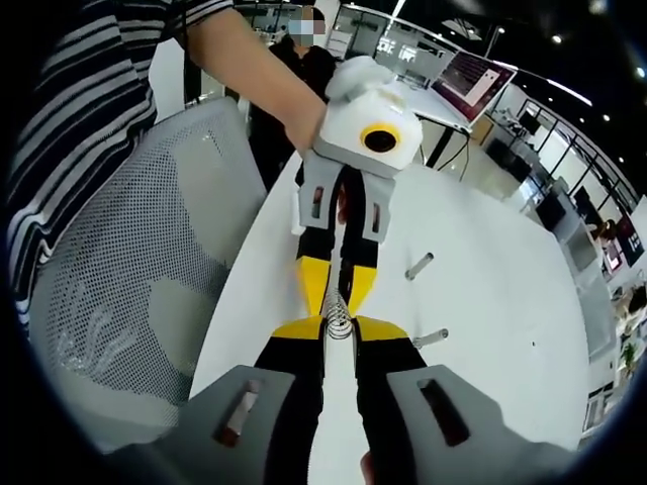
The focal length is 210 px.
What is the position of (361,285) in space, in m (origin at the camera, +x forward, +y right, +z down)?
(0.160, 0.023, 0.040)

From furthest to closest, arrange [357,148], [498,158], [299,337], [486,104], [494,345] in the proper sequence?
[498,158] → [486,104] → [494,345] → [357,148] → [299,337]

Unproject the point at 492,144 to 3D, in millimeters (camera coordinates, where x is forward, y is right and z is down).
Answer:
(3369, 3481, -1919)

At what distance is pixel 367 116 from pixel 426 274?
29.3cm

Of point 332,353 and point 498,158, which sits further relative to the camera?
point 498,158

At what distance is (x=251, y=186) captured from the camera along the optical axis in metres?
0.317

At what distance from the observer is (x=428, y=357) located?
23.7 cm

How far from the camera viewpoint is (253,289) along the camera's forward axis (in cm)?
24.6

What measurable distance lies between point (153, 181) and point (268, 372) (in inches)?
8.54

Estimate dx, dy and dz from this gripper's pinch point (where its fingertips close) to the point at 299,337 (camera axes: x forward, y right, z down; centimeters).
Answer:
(-3.8, -1.8, -1.5)

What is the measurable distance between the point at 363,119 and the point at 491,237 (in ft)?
1.866

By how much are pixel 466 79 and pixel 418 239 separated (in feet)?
2.168

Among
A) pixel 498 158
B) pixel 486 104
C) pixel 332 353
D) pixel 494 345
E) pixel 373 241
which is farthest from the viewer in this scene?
pixel 498 158

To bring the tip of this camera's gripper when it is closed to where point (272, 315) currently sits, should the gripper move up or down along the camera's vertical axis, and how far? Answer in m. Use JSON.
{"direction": "down", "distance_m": 0.035}

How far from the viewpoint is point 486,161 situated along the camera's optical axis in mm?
3296

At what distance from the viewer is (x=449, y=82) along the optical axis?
593 millimetres

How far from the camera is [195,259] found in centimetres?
22.5

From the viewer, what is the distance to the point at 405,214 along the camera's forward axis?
0.429 meters

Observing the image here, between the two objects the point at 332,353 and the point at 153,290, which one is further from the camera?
the point at 332,353

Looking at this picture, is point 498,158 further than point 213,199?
Yes

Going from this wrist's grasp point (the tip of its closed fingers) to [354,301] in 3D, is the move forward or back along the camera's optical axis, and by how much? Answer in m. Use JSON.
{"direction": "forward", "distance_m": 0.031}

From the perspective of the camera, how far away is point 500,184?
8.838 ft

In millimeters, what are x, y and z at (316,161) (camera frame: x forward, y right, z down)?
(161, -12, -57)

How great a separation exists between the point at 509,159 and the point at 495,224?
173.98 inches

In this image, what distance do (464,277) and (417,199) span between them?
0.711ft

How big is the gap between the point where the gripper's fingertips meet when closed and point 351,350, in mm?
129

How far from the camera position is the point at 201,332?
0.723 ft
